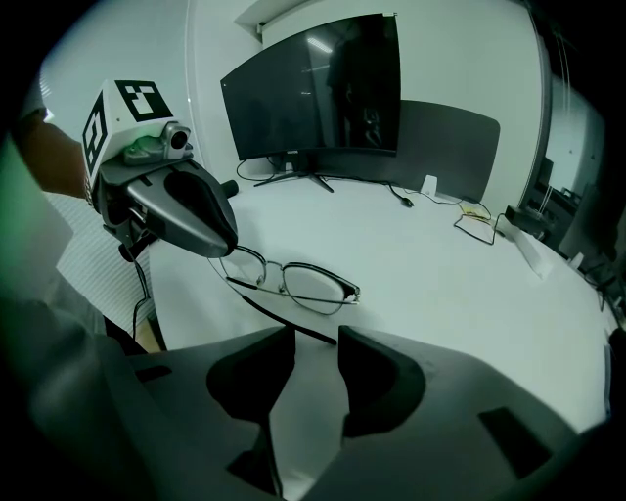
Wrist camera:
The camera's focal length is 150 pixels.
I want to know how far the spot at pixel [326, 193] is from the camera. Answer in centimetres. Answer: 39.7 cm or so.
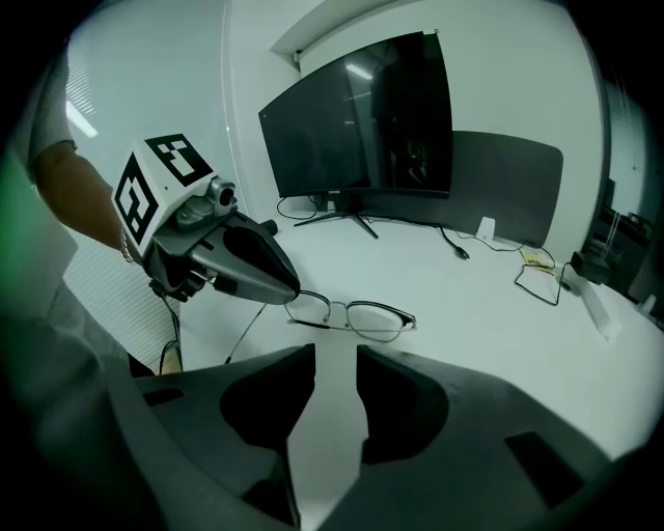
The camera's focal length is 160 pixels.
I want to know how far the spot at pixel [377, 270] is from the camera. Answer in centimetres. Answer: 27.4 cm or so.
